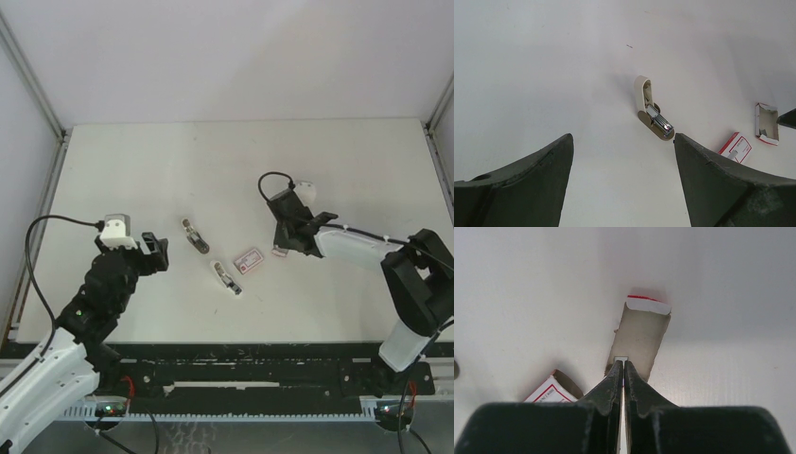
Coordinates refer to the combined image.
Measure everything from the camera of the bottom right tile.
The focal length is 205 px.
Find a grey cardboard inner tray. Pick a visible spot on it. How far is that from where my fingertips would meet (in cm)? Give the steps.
Where the fingertips would meet: pixel (622, 364), depth ≈ 14.9 cm
Grey cardboard inner tray: pixel (642, 334), depth ≈ 16.9 cm
Forward = object depth - fingertip depth = 16.9 - 14.9 = 2.0 cm
Right of the fingertips ≈ 1.5 cm
Down from the fingertips ≈ -2.3 cm
Distance = √(forward² + right² + down²) = √(2.0² + 1.5² + (-2.3)²) = 3.4 cm
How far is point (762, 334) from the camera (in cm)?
16.1
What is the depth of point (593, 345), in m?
0.186
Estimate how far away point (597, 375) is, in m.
0.191
